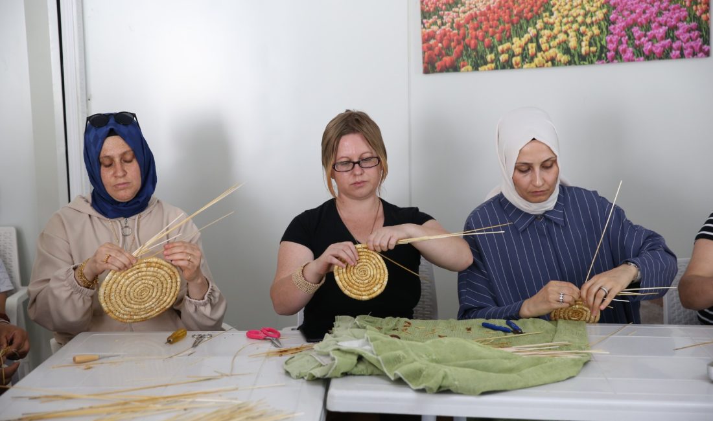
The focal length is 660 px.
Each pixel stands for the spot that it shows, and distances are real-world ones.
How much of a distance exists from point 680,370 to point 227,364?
3.90 feet

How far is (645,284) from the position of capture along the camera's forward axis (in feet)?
7.13

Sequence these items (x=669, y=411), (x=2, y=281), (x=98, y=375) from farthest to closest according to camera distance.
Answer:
(x=2, y=281), (x=98, y=375), (x=669, y=411)

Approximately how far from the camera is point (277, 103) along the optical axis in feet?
11.5

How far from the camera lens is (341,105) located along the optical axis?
3482 millimetres

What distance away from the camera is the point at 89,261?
83.9 inches

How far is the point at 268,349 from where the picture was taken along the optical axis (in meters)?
1.93

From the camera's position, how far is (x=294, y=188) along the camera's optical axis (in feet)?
11.7

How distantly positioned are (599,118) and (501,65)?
0.57m

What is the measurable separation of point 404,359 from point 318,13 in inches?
91.4

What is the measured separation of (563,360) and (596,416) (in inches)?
8.4

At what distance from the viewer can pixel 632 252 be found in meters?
2.42

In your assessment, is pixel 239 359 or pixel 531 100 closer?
pixel 239 359

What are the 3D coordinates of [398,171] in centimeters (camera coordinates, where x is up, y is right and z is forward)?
(21, 22, 348)

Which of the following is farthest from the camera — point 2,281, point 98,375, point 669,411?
point 2,281

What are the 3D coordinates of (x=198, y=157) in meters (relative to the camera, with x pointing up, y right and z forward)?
(0.29, -0.87, 3.60)

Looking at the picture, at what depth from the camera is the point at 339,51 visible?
11.3 ft

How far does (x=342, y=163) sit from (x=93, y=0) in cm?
196

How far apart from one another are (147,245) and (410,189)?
153cm

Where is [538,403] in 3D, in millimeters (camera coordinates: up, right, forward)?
(-443, 418, 1512)

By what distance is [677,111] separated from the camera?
10.8 feet

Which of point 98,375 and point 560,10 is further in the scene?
point 560,10

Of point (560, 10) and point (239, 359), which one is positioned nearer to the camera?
point (239, 359)
